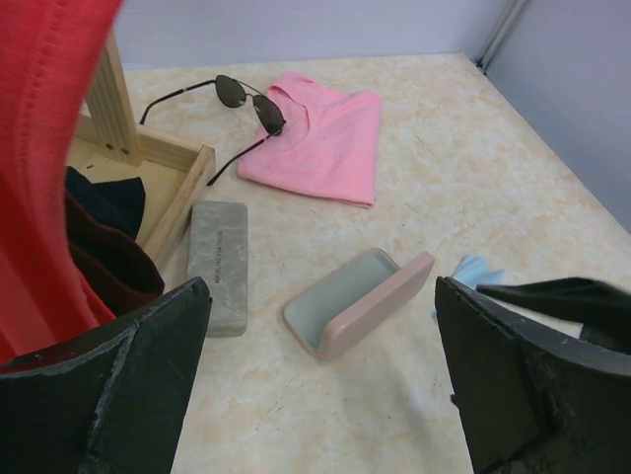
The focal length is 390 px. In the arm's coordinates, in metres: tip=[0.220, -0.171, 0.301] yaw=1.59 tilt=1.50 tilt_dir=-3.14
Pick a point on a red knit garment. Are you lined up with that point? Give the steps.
Red knit garment: at (51, 39)
Where the gripper would land, going straight down: (263, 425)
Gap right in the image ≈ -0.068 m
Gap up in the image ≈ -0.001 m
Image right, in the arm's axes = (cos(yaw), sin(yaw)) = (cos(1.59), sin(1.59)) = (-0.019, 1.000)
Image up, in the arm's axes = (-sin(yaw), cos(yaw)) = (-1.000, -0.019)
Move = gap right × image right + gap up × image up = -0.068 × (-0.019, 1.000) + (-0.001) × (-1.000, -0.019) = (0.002, -0.068) m
New position = tip + move = (0.220, -0.171) + (0.002, -0.068) = (0.222, -0.239) m
Distance to move = √(0.002² + (-0.068)²) = 0.068 m
Lined up (within 0.02 m)? 0.068 ≥ 0.02, so no
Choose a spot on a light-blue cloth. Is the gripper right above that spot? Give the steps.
Light-blue cloth: at (471, 272)
Where the gripper would land, going straight down: (263, 425)
Gap right in the image ≈ 0.267 m
Gap up in the image ≈ 0.203 m
Image right, in the arm's axes = (cos(yaw), sin(yaw)) = (cos(1.59), sin(1.59)) = (-0.019, 1.000)
Image up, in the arm's axes = (-sin(yaw), cos(yaw)) = (-1.000, -0.019)
Move = gap right × image right + gap up × image up = 0.267 × (-0.019, 1.000) + 0.203 × (-1.000, -0.019) = (-0.208, 0.263) m
New position = tip + move = (0.220, -0.171) + (-0.208, 0.263) = (0.012, 0.092) m
Distance to move = √((-0.208)² + 0.263²) = 0.335 m
Lined up (within 0.02 m)? 0.335 ≥ 0.02, so no
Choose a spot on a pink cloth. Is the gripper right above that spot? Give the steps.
Pink cloth: at (322, 157)
Where the gripper would land, going straight down: (263, 425)
Gap right in the image ≈ 0.052 m
Gap up in the image ≈ 0.357 m
Image right, in the arm's axes = (cos(yaw), sin(yaw)) = (cos(1.59), sin(1.59)) = (-0.019, 1.000)
Image up, in the arm's axes = (-sin(yaw), cos(yaw)) = (-1.000, -0.019)
Move = gap right × image right + gap up × image up = 0.052 × (-0.019, 1.000) + 0.357 × (-1.000, -0.019) = (-0.358, 0.045) m
New position = tip + move = (0.220, -0.171) + (-0.358, 0.045) = (-0.138, -0.126) m
Distance to move = √((-0.358)² + 0.045²) = 0.361 m
Lined up (within 0.02 m)? 0.361 ≥ 0.02, so no
